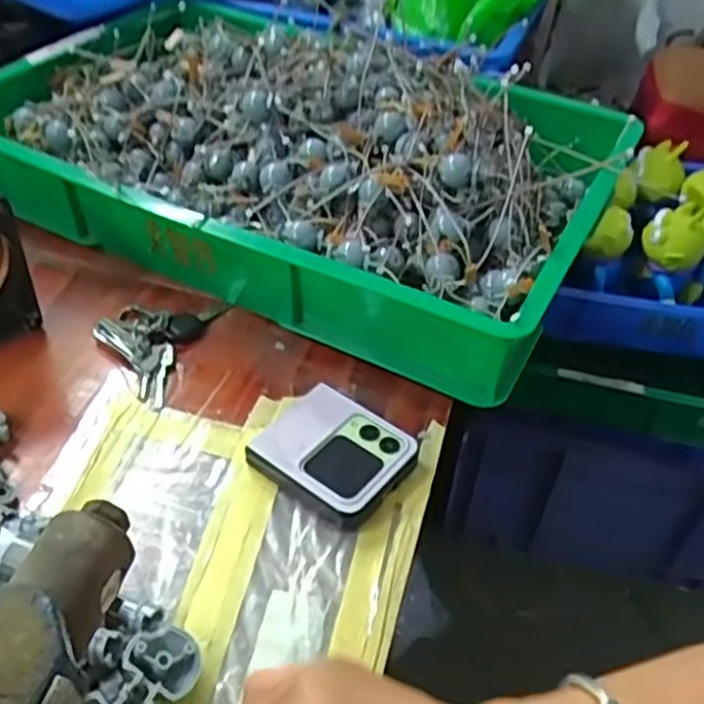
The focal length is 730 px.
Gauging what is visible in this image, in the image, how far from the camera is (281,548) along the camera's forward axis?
429 mm

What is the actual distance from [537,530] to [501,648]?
0.192 m

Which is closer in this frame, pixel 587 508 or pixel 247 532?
pixel 247 532

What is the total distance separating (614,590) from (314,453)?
0.922 meters

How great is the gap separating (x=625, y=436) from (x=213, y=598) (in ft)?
2.447

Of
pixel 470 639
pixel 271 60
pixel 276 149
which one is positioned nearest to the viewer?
pixel 276 149

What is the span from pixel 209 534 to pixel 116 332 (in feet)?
0.654

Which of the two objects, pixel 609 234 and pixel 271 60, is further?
pixel 609 234

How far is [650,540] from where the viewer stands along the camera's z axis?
3.750 feet

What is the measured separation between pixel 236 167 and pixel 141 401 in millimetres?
228

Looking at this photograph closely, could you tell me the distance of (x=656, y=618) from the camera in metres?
1.173

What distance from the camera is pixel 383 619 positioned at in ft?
1.314

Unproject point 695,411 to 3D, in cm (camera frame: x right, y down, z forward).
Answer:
(41.3, 7.1, 87.2)

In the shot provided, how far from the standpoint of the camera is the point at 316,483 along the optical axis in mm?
441

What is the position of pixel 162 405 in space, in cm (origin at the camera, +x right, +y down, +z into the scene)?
(-13.5, 3.8, 51.4)

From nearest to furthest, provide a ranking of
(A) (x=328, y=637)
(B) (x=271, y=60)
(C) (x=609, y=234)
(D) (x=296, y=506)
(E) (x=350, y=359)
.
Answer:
1. (A) (x=328, y=637)
2. (D) (x=296, y=506)
3. (E) (x=350, y=359)
4. (B) (x=271, y=60)
5. (C) (x=609, y=234)

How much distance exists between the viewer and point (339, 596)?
40.9 centimetres

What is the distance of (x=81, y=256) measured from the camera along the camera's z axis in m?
0.645

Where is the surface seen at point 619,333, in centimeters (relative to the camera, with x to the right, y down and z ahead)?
(33.6, -2.3, 91.3)

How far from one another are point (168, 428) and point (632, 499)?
82.6cm

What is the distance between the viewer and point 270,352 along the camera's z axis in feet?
1.839

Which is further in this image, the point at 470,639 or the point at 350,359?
the point at 470,639

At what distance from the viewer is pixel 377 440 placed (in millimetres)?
471
